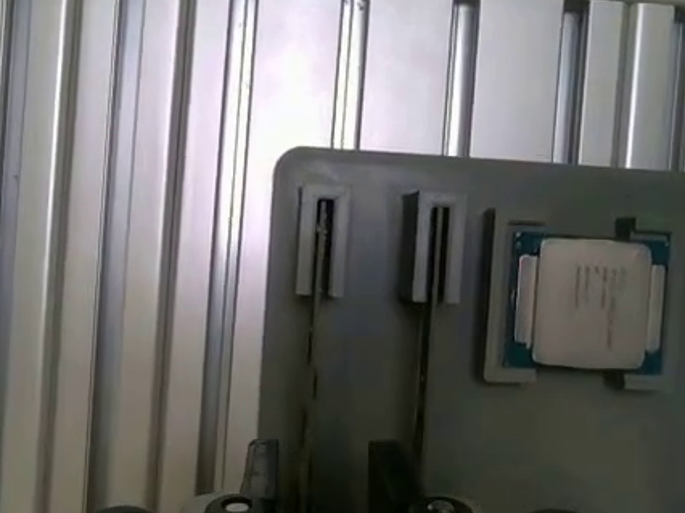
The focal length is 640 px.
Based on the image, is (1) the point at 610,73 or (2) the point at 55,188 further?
(1) the point at 610,73

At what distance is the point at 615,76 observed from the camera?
0.239m

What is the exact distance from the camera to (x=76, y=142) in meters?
0.217

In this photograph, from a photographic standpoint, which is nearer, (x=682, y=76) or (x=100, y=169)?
(x=100, y=169)

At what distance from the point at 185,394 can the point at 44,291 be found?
0.205 feet

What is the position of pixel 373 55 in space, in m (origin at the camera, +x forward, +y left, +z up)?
(0.229, -0.011, 0.072)

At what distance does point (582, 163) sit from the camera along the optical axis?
0.776 feet

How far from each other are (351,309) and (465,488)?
0.074m

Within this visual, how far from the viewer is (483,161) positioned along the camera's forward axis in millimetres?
226

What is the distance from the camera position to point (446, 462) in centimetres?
22.3

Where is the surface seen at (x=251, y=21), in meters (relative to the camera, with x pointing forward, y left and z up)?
(0.227, 0.033, 0.085)

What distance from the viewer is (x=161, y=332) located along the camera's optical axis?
0.723 ft

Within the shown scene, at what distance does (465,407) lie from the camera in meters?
0.224

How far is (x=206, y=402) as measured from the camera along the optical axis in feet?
0.732

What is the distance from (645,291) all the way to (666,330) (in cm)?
1.6

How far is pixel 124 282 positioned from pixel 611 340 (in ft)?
0.546

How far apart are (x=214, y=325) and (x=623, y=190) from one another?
15.1 centimetres

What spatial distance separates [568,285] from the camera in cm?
21.4

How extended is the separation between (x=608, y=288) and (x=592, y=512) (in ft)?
0.264

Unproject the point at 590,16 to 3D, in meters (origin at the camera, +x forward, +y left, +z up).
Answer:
(0.238, -0.089, 0.086)
